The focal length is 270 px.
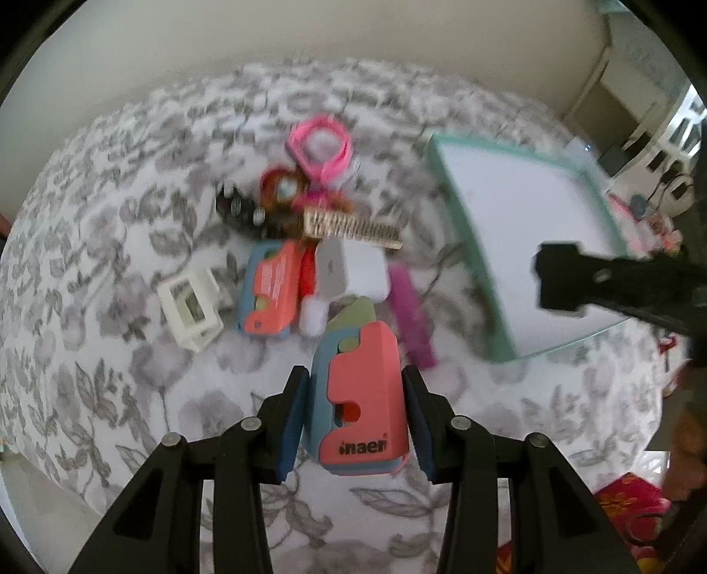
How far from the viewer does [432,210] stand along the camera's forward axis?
236mm

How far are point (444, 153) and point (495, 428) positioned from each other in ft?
0.913

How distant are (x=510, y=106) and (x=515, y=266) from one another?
1.267 feet

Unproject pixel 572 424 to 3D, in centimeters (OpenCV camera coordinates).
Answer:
(21.1, 11.6, 17.7)

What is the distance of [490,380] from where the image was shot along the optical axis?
0.189m

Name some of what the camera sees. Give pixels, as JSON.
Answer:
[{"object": "floral bedspread", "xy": [111, 398]}]

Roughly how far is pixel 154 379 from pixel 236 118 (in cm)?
31.6

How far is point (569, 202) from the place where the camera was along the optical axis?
0.267 meters

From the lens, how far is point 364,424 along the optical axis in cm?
8.5

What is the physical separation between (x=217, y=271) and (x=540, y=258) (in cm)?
22.7

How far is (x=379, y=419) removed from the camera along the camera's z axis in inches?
3.35

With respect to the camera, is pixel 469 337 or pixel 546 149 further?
pixel 546 149

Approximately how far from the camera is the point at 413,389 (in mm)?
94

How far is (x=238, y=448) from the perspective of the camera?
2.51 inches

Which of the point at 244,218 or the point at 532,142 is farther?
the point at 532,142

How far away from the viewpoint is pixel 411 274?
213mm

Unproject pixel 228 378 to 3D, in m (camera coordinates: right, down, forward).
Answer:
(-0.089, 0.054, 0.176)

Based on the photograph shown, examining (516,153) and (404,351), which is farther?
(516,153)
